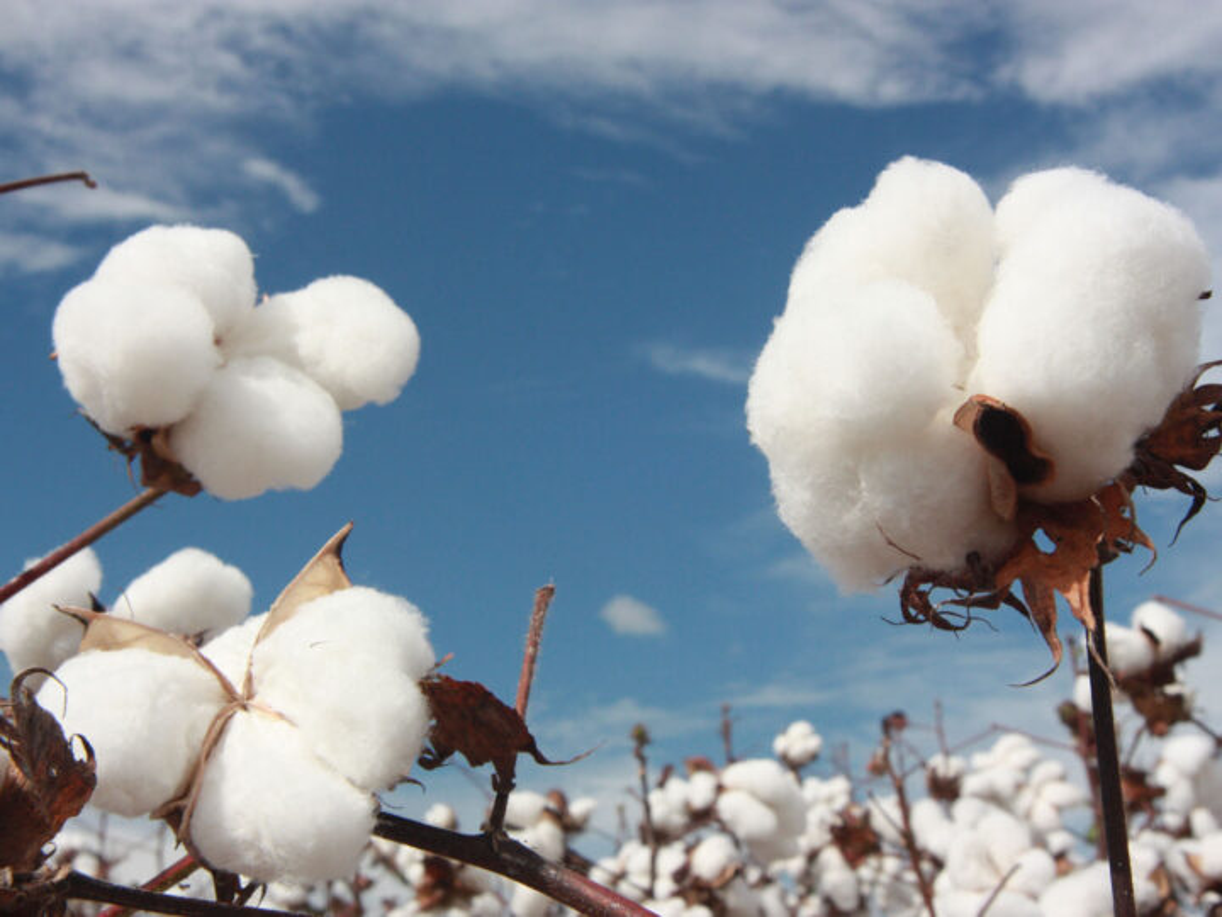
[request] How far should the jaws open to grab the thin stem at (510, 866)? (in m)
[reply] 0.006
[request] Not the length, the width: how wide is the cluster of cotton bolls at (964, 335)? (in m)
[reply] 0.087
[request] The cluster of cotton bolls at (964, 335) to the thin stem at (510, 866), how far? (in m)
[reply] 0.128
